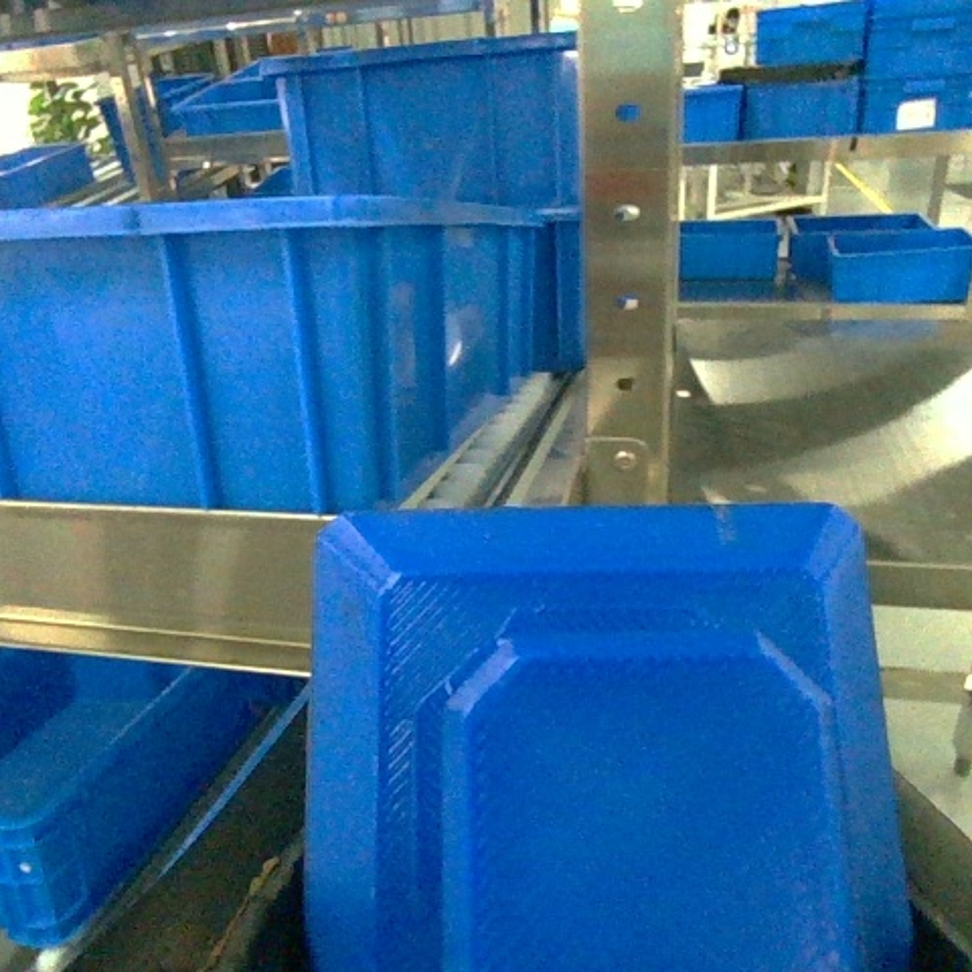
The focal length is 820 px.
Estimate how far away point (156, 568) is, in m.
0.458
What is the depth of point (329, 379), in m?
0.410
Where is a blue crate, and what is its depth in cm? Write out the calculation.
Pixel: (244, 353)
Edge pixels: (187, 203), (187, 505)
Apparent span = 505 - 203 = 302 px
Real span ≈ 16.0 cm
Depth = focal length · real span / apparent span = 820 · 16.0 / 302 = 43.4 cm
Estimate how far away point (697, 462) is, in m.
0.769
